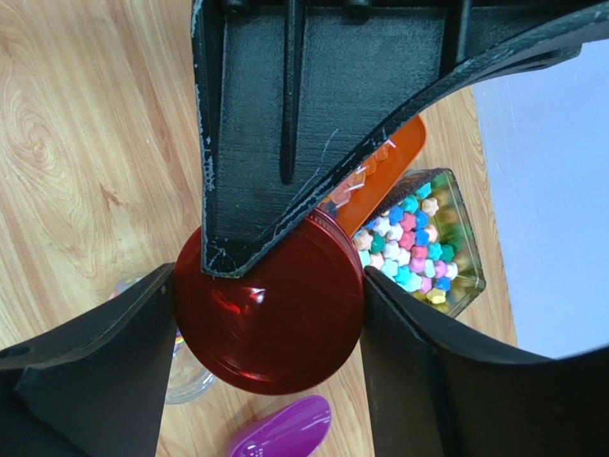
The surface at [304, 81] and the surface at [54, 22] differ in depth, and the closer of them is the surface at [304, 81].
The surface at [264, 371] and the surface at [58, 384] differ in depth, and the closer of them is the surface at [58, 384].
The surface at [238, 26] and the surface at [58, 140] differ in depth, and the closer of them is the surface at [238, 26].
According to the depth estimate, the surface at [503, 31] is 9.6cm from the camera.
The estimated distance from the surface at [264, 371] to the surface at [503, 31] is 11.2cm.
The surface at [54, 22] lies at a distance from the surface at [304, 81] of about 31.1cm.
